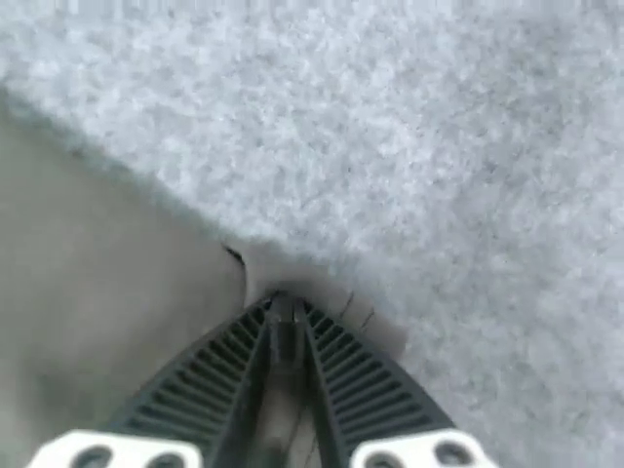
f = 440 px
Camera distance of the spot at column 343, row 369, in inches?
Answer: 4 in
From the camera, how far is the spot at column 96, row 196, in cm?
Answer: 12 cm
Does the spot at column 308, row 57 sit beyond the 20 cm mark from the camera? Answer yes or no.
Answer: no
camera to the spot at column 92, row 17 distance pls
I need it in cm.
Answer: 12 cm
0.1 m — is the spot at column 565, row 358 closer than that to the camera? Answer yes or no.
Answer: no
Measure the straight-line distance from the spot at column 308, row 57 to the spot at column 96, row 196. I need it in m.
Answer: 0.07 m
